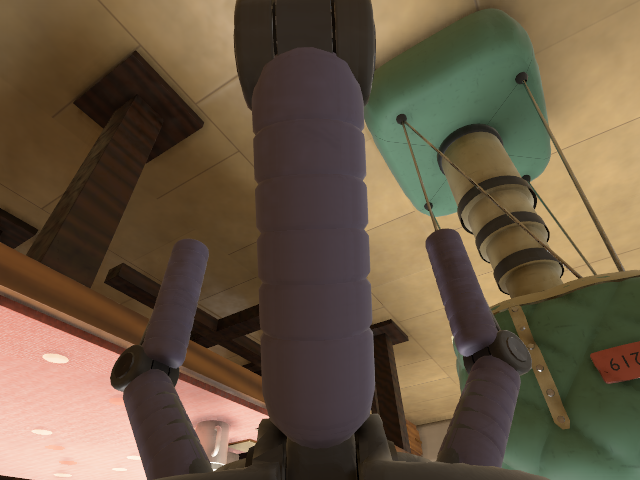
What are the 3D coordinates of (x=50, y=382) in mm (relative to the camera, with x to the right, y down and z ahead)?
(-535, 283, 755)

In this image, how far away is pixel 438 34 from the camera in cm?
99.3

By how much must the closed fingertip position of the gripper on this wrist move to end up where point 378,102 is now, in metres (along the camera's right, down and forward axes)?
(0.156, -0.343, 0.869)

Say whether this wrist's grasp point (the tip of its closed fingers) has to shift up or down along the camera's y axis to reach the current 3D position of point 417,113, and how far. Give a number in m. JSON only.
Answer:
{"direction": "up", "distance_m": 0.308}

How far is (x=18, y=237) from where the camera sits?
1.517 m

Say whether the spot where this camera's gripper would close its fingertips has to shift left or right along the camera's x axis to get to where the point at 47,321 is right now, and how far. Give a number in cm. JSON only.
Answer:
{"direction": "left", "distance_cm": 42.2}

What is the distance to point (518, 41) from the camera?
0.877 m

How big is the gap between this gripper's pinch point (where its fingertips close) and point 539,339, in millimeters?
552

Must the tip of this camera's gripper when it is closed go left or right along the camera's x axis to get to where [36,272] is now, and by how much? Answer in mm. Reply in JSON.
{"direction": "left", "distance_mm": 434}

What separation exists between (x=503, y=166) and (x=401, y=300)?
1229 millimetres

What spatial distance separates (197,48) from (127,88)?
0.774 ft

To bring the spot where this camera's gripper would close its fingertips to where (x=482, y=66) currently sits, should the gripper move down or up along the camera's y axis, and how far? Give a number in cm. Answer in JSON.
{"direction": "up", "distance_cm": 39.0}

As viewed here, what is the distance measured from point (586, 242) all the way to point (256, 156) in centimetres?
205.7

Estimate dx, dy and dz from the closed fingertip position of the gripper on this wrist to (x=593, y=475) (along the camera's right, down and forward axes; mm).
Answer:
(328, 299, 322)

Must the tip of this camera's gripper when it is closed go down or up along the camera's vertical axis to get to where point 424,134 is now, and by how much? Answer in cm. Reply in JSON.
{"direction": "up", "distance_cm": 26.7}

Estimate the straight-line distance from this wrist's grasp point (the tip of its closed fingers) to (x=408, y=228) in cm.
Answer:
151.6

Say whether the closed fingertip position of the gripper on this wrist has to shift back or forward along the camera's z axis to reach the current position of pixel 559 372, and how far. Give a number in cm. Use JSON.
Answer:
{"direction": "forward", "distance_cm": 38.0}

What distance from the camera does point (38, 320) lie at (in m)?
0.581

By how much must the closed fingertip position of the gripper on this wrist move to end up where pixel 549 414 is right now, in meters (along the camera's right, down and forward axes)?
(0.302, 0.247, 0.365)

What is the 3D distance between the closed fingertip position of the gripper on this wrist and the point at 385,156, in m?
1.014
